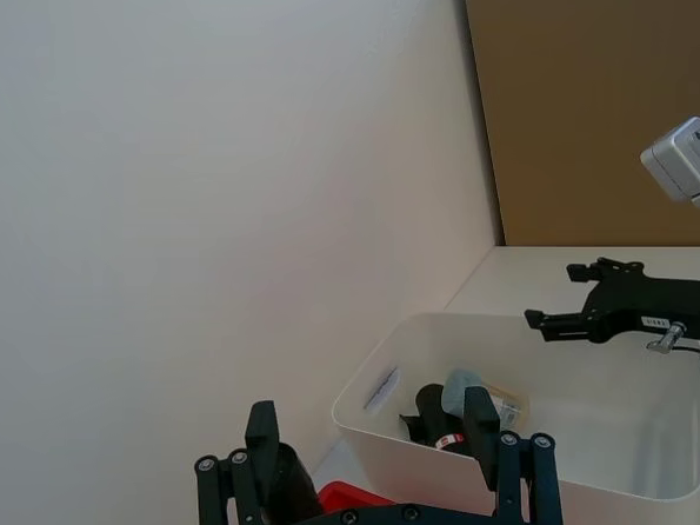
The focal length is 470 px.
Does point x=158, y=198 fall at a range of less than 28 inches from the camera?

yes

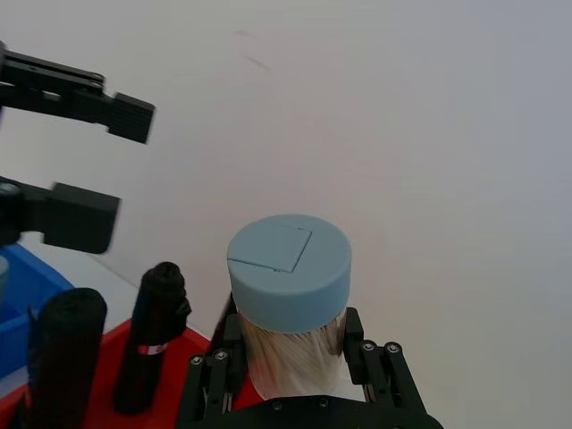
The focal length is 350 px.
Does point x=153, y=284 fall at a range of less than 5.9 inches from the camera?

no

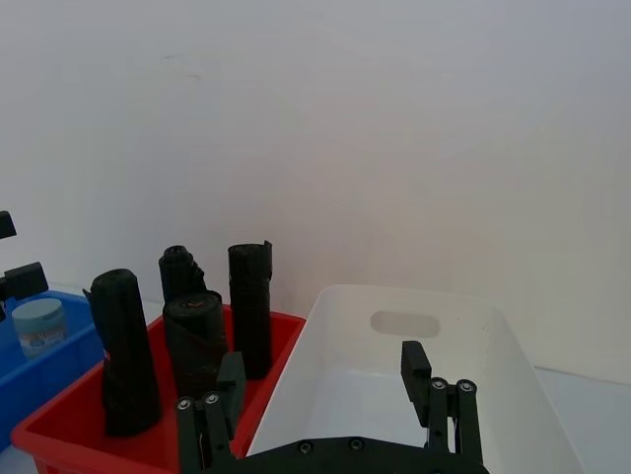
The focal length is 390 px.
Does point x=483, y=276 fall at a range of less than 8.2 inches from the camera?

no

